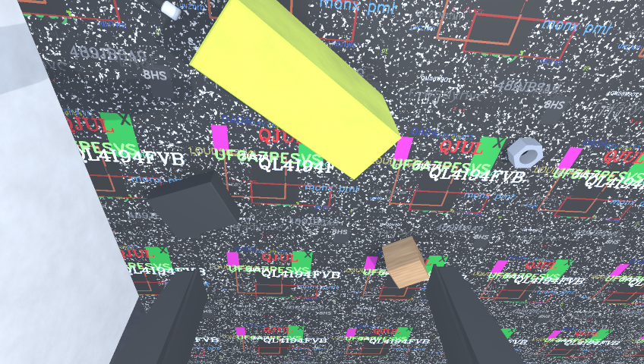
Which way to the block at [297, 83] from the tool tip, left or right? left
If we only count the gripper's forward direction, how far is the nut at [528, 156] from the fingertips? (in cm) 27.0 cm
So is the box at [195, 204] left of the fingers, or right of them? left
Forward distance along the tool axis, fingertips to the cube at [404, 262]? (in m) 0.239 m
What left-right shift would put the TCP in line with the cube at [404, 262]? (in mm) 123 mm right
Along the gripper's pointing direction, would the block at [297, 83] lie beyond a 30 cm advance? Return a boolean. false
